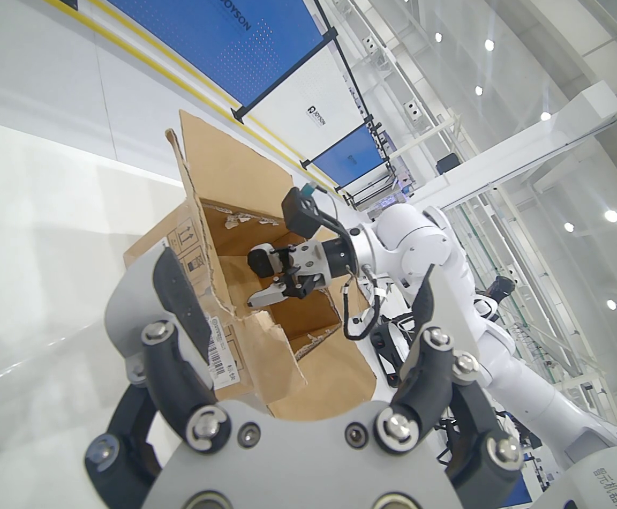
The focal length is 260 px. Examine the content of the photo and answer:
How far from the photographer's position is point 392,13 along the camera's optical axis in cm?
654.7

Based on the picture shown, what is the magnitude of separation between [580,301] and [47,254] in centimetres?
954.5

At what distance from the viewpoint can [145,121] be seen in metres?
1.44

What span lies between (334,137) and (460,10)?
615.7 centimetres

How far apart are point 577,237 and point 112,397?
9480mm

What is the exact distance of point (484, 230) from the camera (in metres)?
7.10

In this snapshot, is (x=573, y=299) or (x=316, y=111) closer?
(x=316, y=111)

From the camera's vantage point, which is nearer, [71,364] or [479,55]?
[71,364]

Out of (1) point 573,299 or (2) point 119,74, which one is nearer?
(2) point 119,74

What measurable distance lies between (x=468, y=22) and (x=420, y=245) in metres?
8.89

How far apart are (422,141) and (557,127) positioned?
2862mm

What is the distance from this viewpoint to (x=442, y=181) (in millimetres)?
6175

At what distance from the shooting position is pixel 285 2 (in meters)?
1.74

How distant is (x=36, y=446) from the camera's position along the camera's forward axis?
20.9cm

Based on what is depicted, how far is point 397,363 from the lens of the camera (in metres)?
2.62

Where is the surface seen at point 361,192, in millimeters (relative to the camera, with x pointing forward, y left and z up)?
(5445, -1118, 1320)

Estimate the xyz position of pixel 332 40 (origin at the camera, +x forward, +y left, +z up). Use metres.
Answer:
(2.155, -0.208, 1.852)

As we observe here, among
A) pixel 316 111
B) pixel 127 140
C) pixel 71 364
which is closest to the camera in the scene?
pixel 71 364

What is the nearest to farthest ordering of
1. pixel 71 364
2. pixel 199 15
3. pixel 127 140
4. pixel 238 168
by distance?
pixel 71 364
pixel 238 168
pixel 127 140
pixel 199 15

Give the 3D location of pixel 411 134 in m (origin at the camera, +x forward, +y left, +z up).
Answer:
(6.819, -2.735, 3.201)

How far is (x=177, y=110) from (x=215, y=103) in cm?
57.1

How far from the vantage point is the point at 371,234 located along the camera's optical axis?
1.154 feet

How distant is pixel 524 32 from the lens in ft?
17.77
